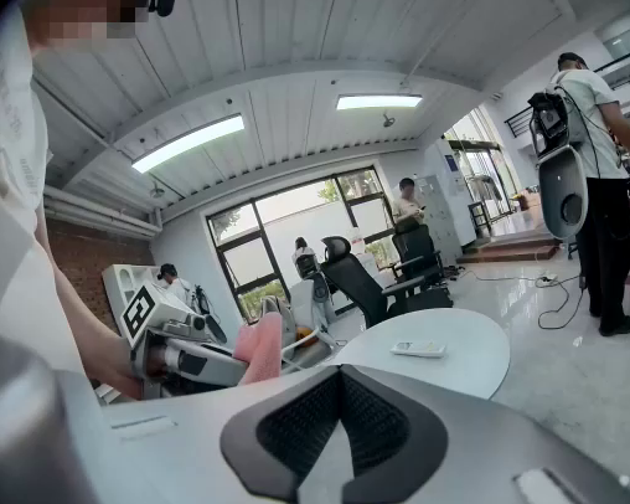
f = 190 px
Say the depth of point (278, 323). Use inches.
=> roughly 7.3 in
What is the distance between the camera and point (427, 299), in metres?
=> roughly 1.133 m
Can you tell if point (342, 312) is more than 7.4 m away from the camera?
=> no
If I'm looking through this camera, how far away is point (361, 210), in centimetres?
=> roughly 367.4 cm
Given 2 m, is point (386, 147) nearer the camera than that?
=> no
